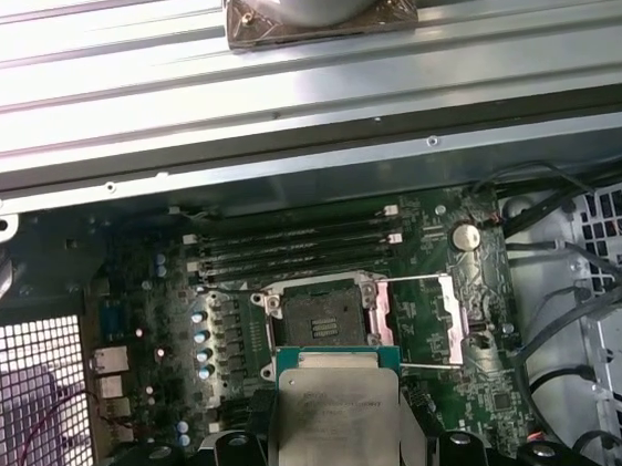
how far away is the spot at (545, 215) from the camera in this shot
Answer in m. 0.336 m
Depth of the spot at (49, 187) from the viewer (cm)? 18.7 cm
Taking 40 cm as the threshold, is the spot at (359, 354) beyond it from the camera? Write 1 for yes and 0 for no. 0
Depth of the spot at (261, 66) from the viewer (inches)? 14.5 in
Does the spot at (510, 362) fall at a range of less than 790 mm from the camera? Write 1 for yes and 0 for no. 1
